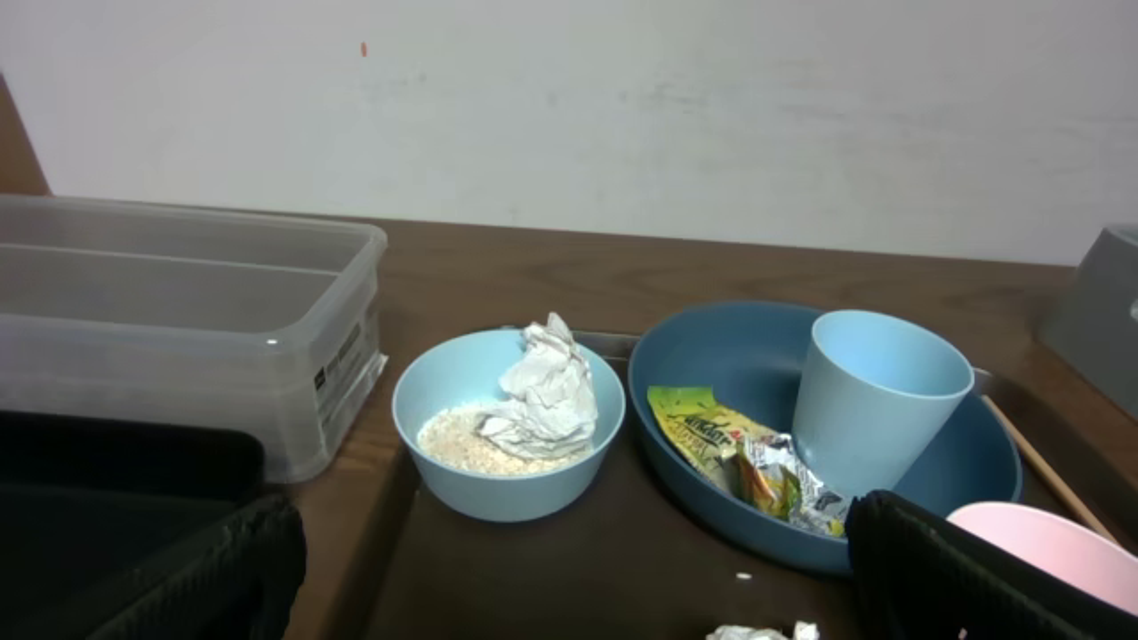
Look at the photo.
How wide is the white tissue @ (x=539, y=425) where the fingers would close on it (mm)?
Close to 54 millimeters.
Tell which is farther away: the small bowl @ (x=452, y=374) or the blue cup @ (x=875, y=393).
The farther one is the small bowl.
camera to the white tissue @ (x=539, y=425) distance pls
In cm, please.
30.1 centimeters.
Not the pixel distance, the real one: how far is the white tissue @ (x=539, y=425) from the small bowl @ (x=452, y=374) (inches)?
I get 2.7 inches.
